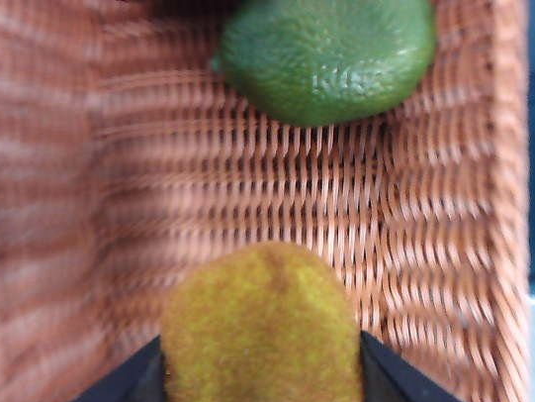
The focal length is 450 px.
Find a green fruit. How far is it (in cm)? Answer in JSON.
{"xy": [326, 54], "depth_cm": 15.6}
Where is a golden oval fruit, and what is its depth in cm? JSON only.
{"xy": [264, 361], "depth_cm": 11.1}
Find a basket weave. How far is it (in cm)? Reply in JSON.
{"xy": [59, 198], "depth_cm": 18.2}
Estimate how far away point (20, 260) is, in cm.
16.2
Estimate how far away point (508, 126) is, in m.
0.159
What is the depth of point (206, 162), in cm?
20.3
